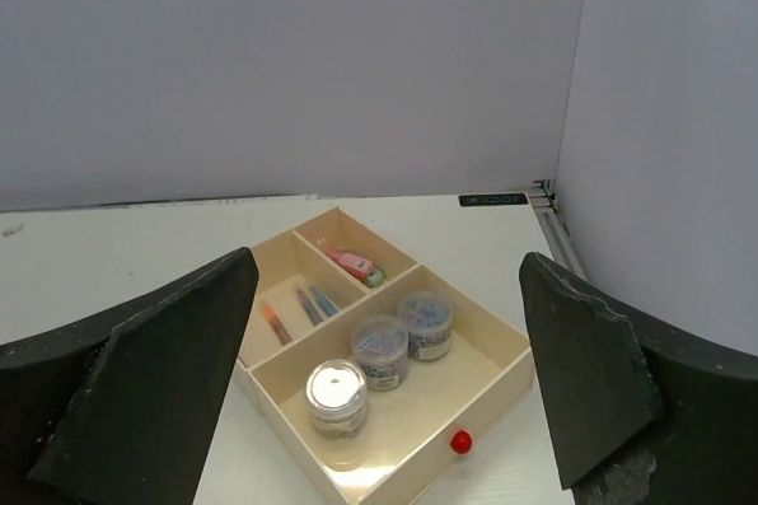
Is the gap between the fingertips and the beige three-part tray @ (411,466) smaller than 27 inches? yes
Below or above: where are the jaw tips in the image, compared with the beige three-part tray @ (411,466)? above
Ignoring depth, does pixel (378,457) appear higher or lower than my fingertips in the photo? lower
